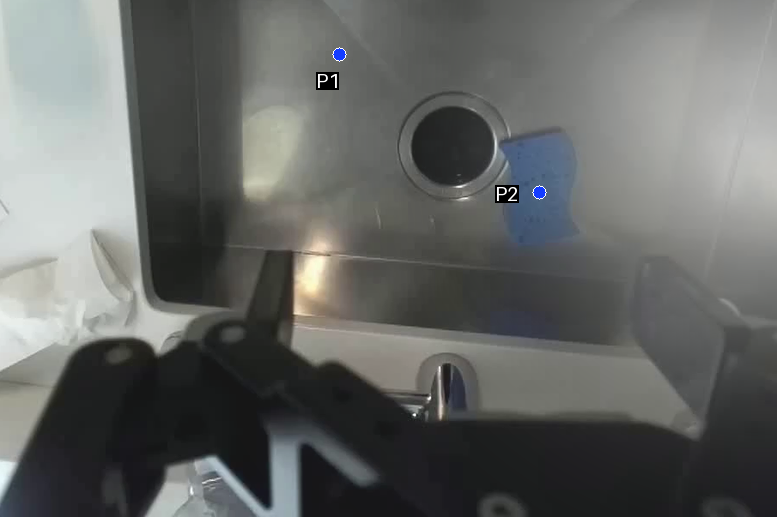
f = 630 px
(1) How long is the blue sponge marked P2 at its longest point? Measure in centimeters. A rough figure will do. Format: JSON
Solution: {"answer_cm": 13}
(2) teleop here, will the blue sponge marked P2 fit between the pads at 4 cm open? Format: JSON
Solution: {"answer": false}
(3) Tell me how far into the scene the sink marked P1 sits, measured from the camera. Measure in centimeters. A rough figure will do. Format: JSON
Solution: {"answer_cm": 65}
